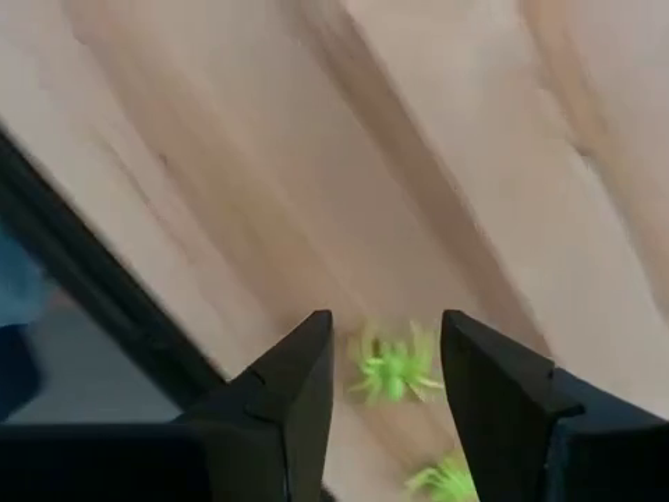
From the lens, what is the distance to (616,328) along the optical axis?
14.1 centimetres

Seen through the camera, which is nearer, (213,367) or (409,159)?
(409,159)

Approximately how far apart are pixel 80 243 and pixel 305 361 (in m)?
0.10

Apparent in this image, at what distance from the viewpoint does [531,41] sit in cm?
11.4

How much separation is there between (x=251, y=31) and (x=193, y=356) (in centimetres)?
10.2

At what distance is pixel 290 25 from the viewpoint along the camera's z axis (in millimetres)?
116

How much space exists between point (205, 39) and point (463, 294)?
103 millimetres

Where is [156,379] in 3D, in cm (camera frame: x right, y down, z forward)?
(-6.1, 4.4, 15.7)

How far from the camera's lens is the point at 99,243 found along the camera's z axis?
0.14m

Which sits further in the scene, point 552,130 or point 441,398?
point 441,398

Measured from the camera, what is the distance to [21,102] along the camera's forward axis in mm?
127

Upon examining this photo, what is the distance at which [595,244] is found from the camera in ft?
0.43

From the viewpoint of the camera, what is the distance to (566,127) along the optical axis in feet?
0.40

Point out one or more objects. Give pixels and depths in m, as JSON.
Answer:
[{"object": "yellow-green spider", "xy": [386, 370], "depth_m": 0.151}, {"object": "black frame rail", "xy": [66, 265], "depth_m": 0.144}]

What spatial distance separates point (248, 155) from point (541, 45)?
83 millimetres

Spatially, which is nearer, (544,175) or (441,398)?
(544,175)

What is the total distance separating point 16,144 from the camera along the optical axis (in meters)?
0.13

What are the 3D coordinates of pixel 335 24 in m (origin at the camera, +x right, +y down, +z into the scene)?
(0.000, -0.058, 0.115)
